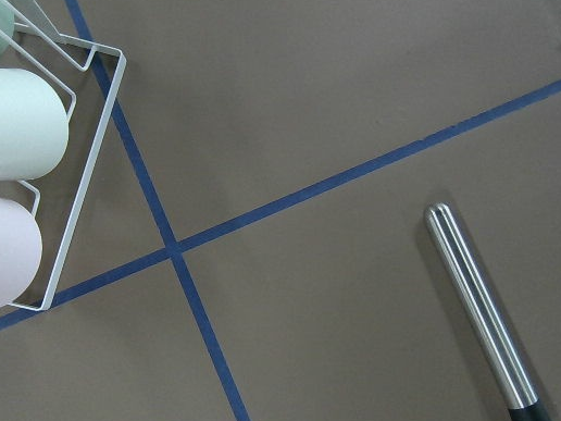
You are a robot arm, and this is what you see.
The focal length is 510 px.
Find the depth of the surface at (106, 3). Tell me briefly. Approximately 0.459 m.
Work out how far the surface at (306, 7) is from the camera's viewpoint. Answer in a sentence. It's about 0.464 m away.
How much distance separates the camera from the surface at (291, 49)? Answer in a sentence. That's 0.456 m.
how far between the surface at (103, 161) and the surface at (445, 82)
Tell me briefly. 0.307 m or so.
Estimate, in the real 3D scene, the distance from the surface at (74, 178) to the surface at (543, 111). Answer in a sentence. That's roughly 0.414 m.
If you measured straight from the surface at (306, 7) to the surface at (291, 49) with a ruler, what would you get? Answer in a sentence. My estimate is 0.043 m.
If I'm looking through this camera, how far away is the surface at (543, 111)? Tell me briefly. Close to 0.453 m.
depth from camera for the surface at (74, 178)
Tell me briefly. Approximately 0.429 m.
